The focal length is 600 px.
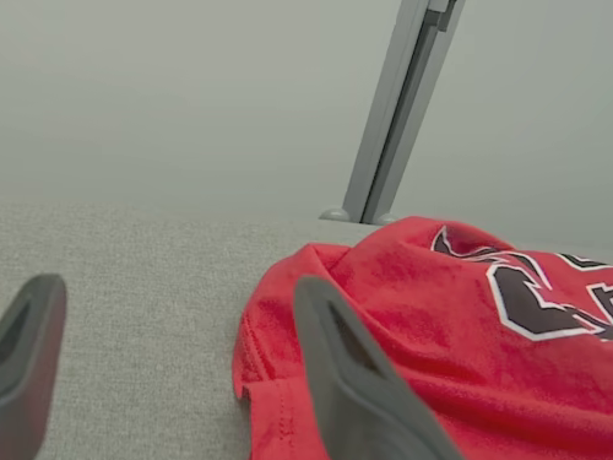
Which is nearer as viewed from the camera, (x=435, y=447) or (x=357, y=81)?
(x=435, y=447)

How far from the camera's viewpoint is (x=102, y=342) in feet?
0.89

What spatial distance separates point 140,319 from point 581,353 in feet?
0.65

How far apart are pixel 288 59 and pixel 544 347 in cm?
48.2

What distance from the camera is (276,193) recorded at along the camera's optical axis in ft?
2.48

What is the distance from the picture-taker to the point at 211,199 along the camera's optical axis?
736mm

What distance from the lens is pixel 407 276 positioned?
294mm

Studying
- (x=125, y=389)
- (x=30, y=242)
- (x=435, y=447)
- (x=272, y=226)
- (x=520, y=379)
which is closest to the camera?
(x=435, y=447)

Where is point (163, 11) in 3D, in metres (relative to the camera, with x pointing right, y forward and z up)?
(-0.151, 0.628, 0.230)

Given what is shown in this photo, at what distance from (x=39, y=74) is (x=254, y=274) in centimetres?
42.8

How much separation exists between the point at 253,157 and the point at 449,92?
23.4 centimetres

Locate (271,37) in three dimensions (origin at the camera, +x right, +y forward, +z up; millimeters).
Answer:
(-40, 664, 208)

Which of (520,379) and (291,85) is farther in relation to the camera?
(291,85)

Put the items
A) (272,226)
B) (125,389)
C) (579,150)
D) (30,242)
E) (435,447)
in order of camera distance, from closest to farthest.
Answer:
1. (435,447)
2. (125,389)
3. (30,242)
4. (272,226)
5. (579,150)

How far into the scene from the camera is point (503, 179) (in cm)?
80.1

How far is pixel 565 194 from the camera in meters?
0.83

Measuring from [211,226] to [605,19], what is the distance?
54.3 cm

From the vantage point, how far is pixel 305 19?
2.167 ft

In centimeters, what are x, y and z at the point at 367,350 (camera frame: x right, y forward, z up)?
(0.8, 8.7, -1.7)

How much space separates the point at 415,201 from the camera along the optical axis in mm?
797

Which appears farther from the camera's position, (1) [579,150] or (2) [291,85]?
(1) [579,150]

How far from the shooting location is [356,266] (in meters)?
0.30

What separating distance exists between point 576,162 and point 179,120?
487mm
